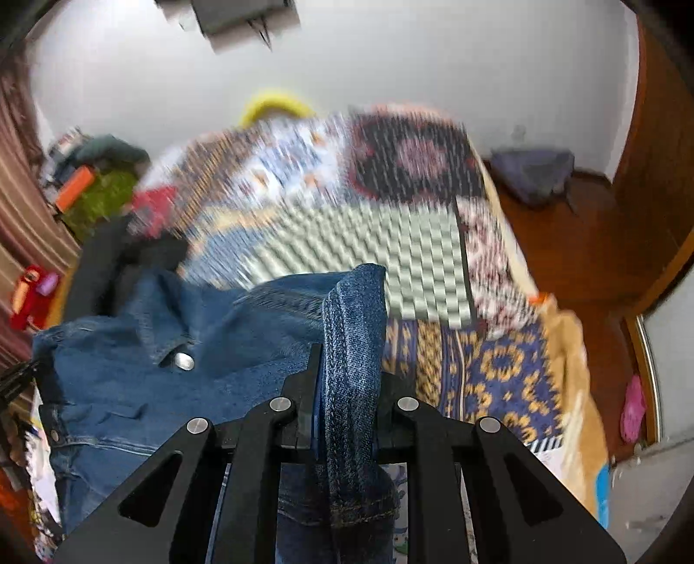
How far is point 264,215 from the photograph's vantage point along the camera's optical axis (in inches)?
15.37

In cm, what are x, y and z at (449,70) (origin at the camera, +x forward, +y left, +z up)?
(82.1, -49.1, 96.5)

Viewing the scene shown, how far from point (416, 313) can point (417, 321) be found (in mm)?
11

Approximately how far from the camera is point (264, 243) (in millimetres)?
332

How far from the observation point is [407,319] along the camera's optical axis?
0.276 meters

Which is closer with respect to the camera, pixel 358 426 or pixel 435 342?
pixel 358 426

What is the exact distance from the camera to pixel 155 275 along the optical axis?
0.265m

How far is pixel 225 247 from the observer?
340 millimetres

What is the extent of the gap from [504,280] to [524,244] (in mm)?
823

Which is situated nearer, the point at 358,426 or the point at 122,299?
the point at 358,426

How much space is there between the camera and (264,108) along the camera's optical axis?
1.021 meters

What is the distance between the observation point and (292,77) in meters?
0.917

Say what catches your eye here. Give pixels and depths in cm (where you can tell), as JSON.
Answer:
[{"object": "bed", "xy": [499, 359], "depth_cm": 20.1}, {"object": "denim jacket", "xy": [129, 378]}]

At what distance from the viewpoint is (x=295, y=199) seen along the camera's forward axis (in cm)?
41.6

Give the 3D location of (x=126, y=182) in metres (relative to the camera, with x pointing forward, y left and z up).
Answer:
(1.152, 1.288, 0.633)

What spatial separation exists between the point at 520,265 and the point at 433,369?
21.2 centimetres

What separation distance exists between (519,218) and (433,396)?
111.3cm

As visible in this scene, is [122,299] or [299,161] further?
[299,161]
